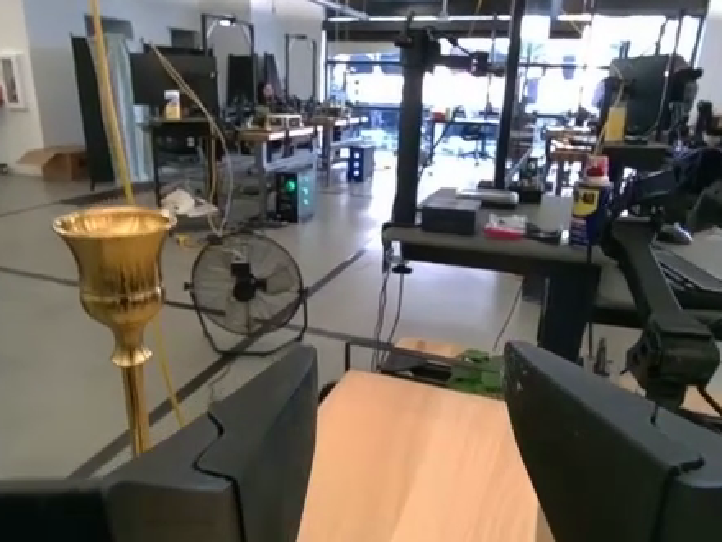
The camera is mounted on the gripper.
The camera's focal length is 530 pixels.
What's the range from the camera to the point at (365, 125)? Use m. The point at (365, 125) sits about 5.788 metres away.
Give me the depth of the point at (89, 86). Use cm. The depth is 568.1 centimetres.
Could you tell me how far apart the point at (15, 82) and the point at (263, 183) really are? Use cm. ~310.1 centimetres
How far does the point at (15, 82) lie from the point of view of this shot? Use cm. The depth is 556.7 centimetres.
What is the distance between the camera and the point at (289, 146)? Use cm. Around 559.3 centimetres.
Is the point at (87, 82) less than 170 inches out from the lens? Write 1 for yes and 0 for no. 0
